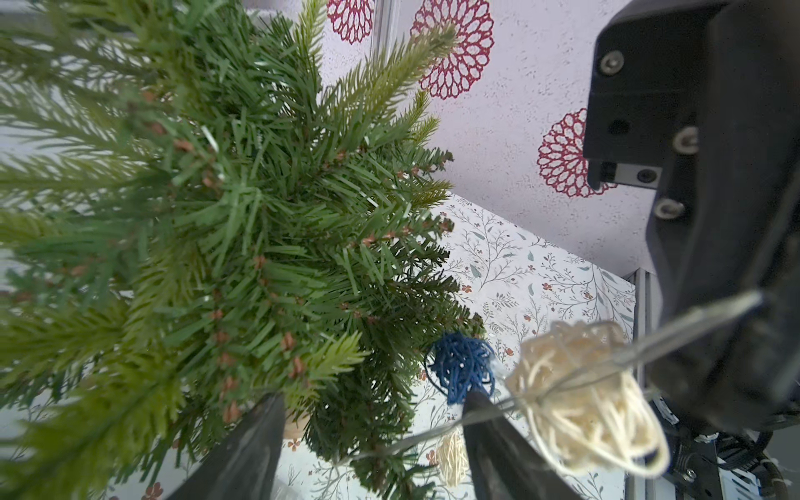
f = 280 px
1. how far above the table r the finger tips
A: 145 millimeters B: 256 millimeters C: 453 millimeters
B
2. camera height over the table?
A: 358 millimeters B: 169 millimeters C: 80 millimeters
A
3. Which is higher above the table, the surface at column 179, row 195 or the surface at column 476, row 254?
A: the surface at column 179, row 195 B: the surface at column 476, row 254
A
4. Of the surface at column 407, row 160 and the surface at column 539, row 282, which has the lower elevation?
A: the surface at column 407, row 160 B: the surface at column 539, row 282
B
